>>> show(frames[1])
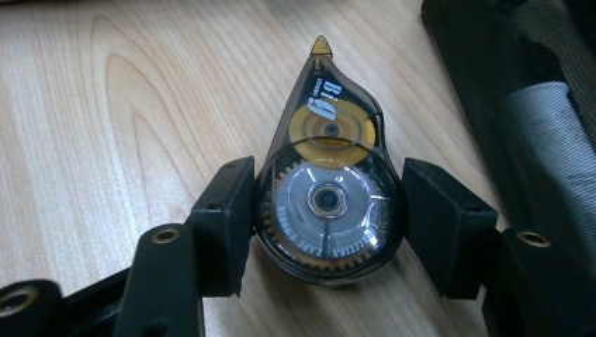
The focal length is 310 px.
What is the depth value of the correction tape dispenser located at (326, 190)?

about 8.5 centimetres

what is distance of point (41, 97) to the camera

about 13.8 centimetres

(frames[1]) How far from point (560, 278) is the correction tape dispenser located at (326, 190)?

about 5.2 centimetres

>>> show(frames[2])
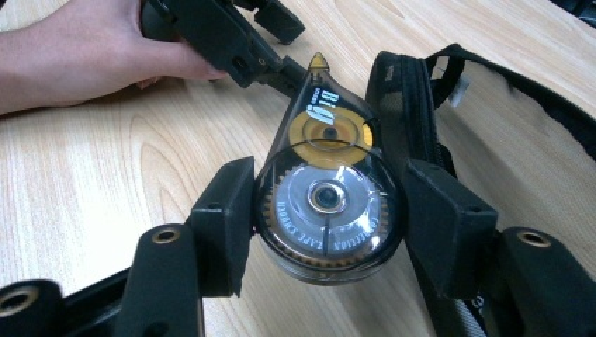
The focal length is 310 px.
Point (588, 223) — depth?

about 20.6 centimetres

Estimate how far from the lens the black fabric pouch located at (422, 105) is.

about 14.3 centimetres

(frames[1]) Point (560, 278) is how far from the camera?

about 5.5 centimetres

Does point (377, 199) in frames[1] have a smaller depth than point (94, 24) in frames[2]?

yes

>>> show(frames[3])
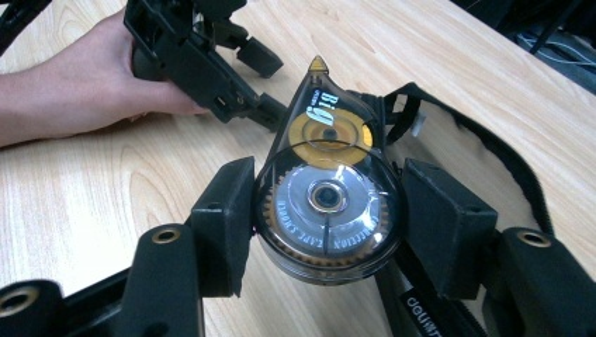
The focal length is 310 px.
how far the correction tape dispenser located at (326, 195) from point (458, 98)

about 29.5 centimetres

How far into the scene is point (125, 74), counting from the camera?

about 21.1 centimetres

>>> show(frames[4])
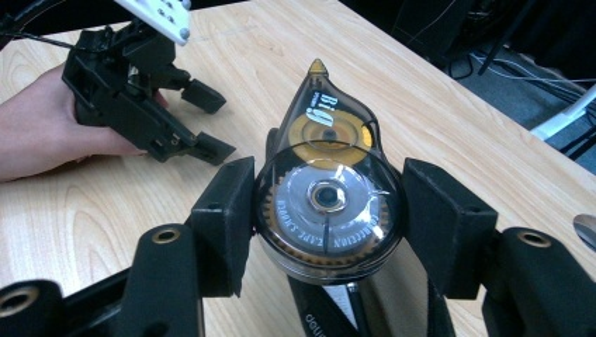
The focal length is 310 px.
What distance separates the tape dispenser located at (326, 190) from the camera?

about 9.0 centimetres

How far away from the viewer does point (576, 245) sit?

about 28.4 centimetres

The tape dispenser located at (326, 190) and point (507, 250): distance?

about 4.5 centimetres

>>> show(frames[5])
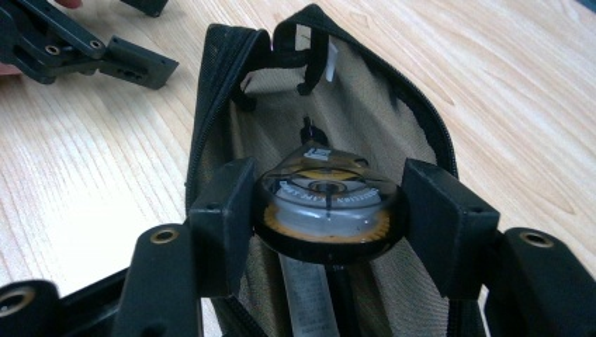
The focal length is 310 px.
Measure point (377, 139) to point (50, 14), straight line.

about 18.4 centimetres

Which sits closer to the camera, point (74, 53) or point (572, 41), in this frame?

point (74, 53)

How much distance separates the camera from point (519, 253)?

about 6.1 centimetres

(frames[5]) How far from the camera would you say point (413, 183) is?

about 8.9 centimetres

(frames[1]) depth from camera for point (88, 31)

about 15.4 centimetres

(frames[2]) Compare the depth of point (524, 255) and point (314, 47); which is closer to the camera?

point (524, 255)

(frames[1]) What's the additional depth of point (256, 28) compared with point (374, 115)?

about 5.7 centimetres

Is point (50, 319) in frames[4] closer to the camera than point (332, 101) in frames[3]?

yes

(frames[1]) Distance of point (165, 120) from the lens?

about 13.5 centimetres

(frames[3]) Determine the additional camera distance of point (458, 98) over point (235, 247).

about 24.7 centimetres

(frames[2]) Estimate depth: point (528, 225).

about 20.2 centimetres

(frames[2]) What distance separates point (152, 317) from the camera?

about 4.8 centimetres

